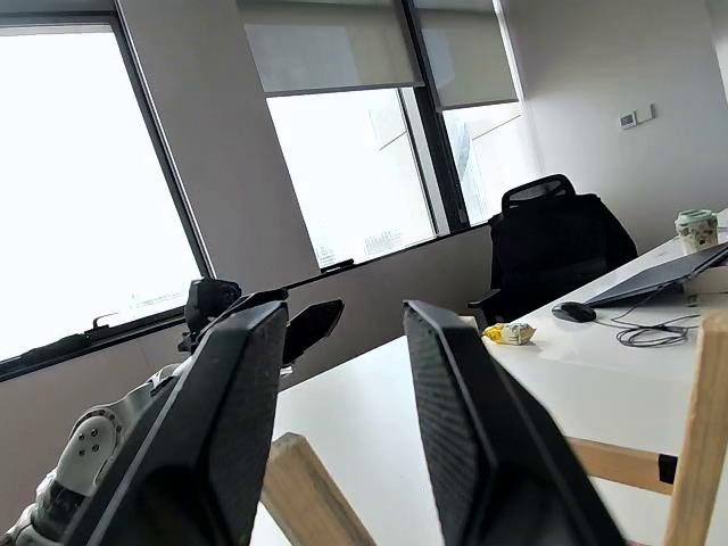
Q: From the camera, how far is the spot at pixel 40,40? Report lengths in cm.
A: Approximately 125.6cm
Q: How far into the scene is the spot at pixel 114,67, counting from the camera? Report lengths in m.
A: Approximately 1.362m
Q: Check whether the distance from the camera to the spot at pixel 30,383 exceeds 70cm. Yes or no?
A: Yes
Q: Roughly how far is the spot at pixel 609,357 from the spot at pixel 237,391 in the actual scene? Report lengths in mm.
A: Approximately 733mm
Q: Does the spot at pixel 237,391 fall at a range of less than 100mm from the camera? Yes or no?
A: Yes
